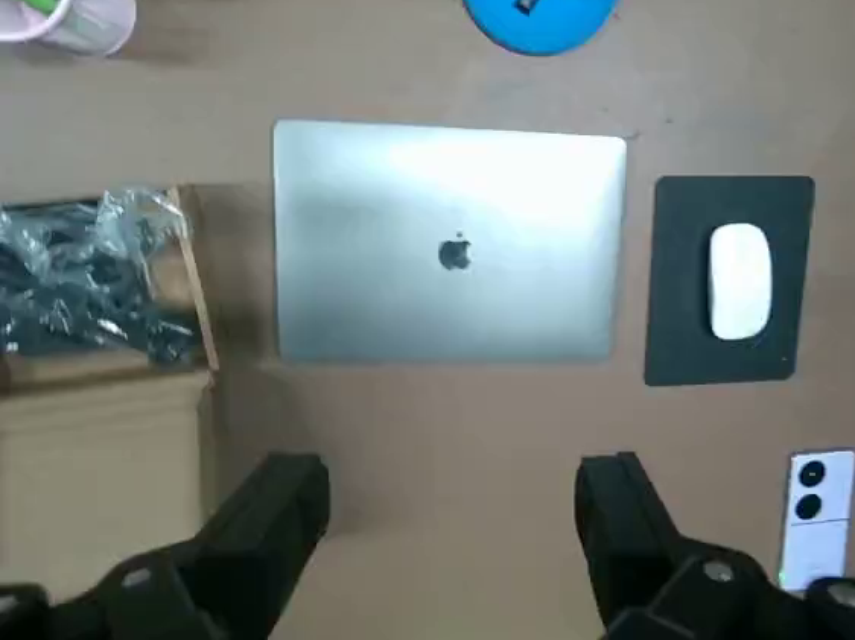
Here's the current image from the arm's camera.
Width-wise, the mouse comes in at 6 cm.
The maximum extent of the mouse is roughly 11 cm.
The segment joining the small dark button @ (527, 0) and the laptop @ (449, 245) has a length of 21 cm.
